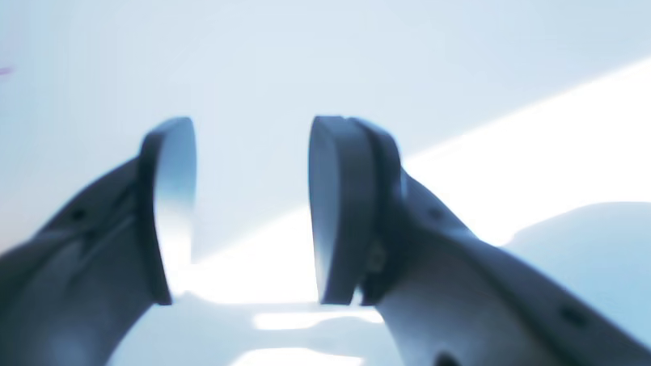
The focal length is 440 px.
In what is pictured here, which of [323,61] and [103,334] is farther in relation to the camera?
[323,61]

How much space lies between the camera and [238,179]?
0.817ft

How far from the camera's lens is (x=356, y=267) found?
3.58 inches

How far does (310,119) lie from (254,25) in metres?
0.087

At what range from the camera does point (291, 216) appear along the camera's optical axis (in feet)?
0.783

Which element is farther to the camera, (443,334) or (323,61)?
(323,61)

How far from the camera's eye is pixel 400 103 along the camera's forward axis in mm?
262

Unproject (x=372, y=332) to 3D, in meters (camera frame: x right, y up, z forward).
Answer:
(0.021, -0.070, 0.213)

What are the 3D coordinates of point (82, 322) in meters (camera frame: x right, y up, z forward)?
(-0.040, -0.023, 0.068)

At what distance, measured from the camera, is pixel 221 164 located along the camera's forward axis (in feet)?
0.834

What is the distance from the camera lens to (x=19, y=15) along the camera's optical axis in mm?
323

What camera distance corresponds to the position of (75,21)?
1.027 feet

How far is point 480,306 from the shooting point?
2.66 inches

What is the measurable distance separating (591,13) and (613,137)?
0.082m

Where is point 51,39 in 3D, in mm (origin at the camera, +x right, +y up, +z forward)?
(-210, 110, 308)

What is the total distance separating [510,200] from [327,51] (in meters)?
0.137

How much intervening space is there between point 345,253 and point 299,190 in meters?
0.157

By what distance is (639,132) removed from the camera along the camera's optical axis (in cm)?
24.8

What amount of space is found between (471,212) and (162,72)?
0.211 metres

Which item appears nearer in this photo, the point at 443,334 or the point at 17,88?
the point at 443,334

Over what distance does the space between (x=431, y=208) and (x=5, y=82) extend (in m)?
0.340
